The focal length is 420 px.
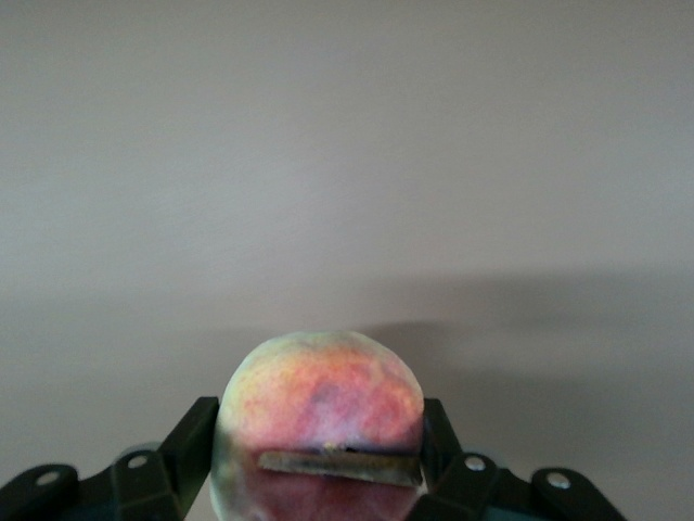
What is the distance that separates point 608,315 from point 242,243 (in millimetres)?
202

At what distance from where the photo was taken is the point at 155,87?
24.5 cm

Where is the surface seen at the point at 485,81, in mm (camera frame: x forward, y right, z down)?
(222, 72, -96)

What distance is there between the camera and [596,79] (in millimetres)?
215

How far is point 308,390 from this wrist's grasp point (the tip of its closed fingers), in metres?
0.04

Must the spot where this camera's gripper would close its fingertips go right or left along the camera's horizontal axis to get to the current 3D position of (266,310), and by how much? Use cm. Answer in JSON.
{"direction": "left", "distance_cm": 3.7}

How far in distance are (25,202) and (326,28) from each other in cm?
21.2

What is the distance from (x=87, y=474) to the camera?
10.18 inches

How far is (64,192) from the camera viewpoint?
0.26m

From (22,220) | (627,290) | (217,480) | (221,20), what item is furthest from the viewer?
(22,220)

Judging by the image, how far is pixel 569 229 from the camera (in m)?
0.22

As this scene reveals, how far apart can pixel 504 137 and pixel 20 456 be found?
1.150 ft

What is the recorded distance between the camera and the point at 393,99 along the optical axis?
0.23 m

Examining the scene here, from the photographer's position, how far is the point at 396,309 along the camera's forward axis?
0.758 feet

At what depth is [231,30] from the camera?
23.8 centimetres

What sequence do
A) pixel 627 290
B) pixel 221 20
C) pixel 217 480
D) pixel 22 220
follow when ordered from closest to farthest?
1. pixel 217 480
2. pixel 627 290
3. pixel 221 20
4. pixel 22 220

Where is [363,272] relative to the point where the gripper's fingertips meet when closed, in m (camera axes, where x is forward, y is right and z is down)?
(0.069, 0.019, -0.054)

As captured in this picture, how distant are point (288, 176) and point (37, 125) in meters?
0.16

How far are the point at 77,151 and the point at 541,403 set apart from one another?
30.5cm

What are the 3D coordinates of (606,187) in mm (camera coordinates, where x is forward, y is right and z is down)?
(215, 133, -39)

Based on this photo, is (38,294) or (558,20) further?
(38,294)

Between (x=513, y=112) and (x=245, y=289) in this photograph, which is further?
(x=245, y=289)

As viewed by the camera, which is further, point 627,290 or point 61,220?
point 61,220

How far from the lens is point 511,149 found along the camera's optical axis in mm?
221

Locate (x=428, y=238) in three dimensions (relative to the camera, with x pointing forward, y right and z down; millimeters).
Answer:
(228, 43, -13)

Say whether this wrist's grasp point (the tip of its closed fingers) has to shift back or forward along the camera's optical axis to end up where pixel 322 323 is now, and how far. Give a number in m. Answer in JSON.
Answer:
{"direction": "forward", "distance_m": 0.073}

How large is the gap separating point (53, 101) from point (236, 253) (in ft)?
0.49
